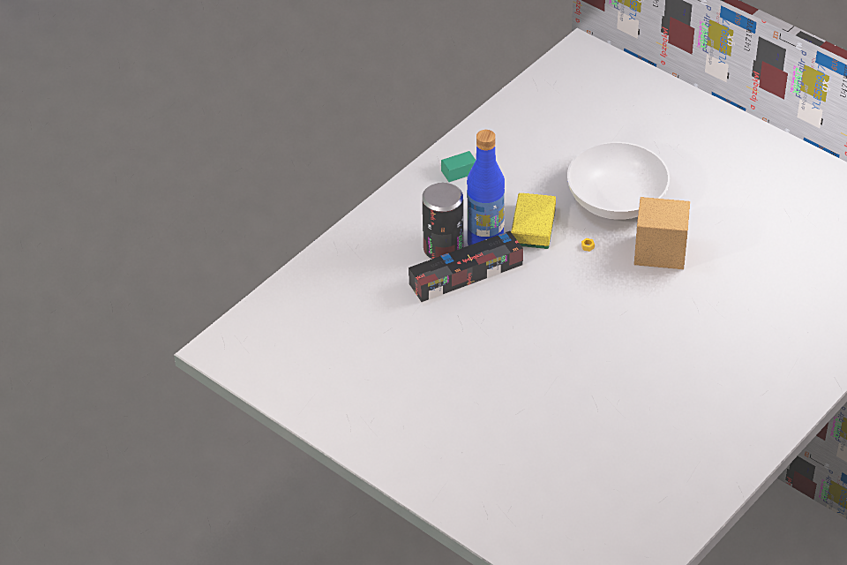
Range to the box at <465, 266> (feet)? Round it. Use a full sentence.
The box at <465, 266> is at a depth of 11 ft.
Range to the block at <457, 166> (feet)? Round it. Use a full sentence.
The block at <457, 166> is at a depth of 11 ft.
Range to the can at <442, 219> (feet)? Round it. Use a full sentence.
The can at <442, 219> is at a depth of 11 ft.
Range to pixel <581, 174> (feet)? Round it. Use a full sentence.
Pixel <581, 174> is at a depth of 11 ft.
Range to pixel <116, 559> (feet)? Round it. Use a full sentence.
Pixel <116, 559> is at a depth of 13 ft.
Range to the bowl at <617, 178> (feet)? Round it. Use a full sentence.
The bowl at <617, 178> is at a depth of 11 ft.
Compare pixel <751, 40> with pixel <71, 125>: which one is closer to the camera? Use a full sentence.
Checking pixel <751, 40> against pixel <71, 125>, the one with less depth is pixel <751, 40>.
